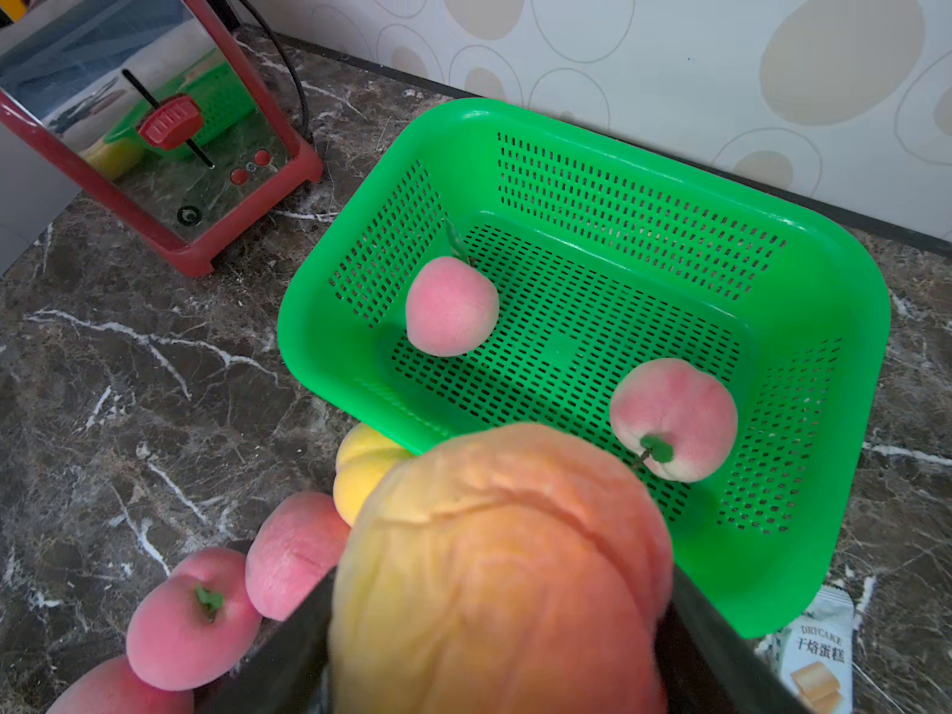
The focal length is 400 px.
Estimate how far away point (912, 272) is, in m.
0.362
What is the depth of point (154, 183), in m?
0.341
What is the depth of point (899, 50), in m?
0.306
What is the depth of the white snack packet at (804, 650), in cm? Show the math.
Actual size ≈ 4.8 cm
Edges: (775, 650), (851, 651)
Size in the image = sqrt((851 - 775)^2 + (651 - 650)^2) = 76 px
Depth = focal length * actual size / size in the image = 400 * 4.8 / 76 = 25.3 cm
